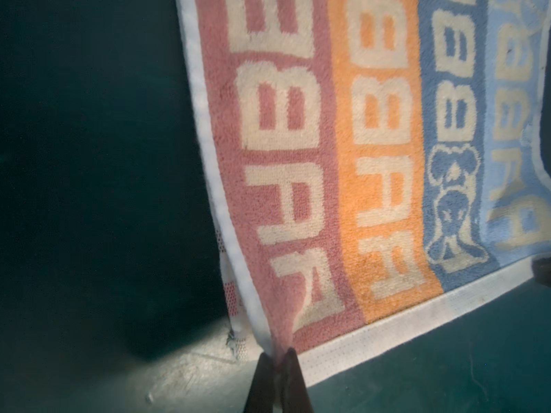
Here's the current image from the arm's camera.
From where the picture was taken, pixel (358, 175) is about 126 mm away.
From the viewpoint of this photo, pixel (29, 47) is 85 mm away.
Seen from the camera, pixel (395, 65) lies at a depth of 129 mm.
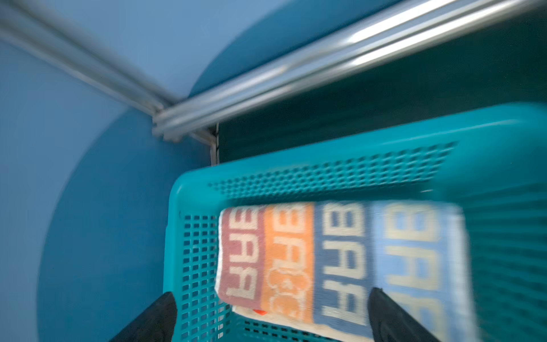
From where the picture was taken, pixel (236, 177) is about 239 mm away.
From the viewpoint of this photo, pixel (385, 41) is 210 mm away.
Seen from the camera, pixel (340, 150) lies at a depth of 185 mm.
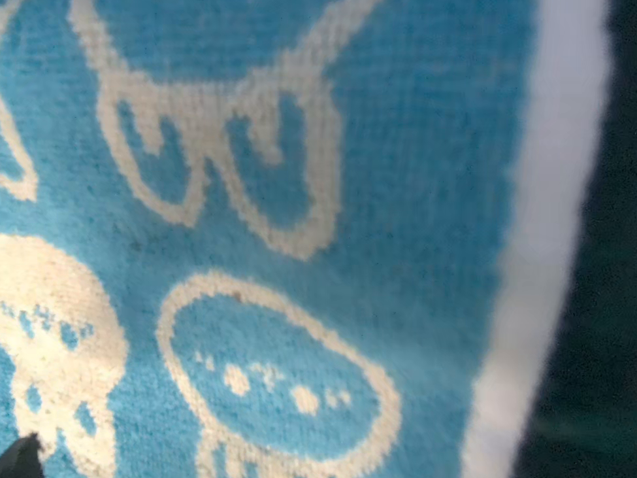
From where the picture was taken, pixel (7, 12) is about 70 mm away.
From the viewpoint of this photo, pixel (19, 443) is 79 mm away.
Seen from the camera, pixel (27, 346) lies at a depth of 109 mm.
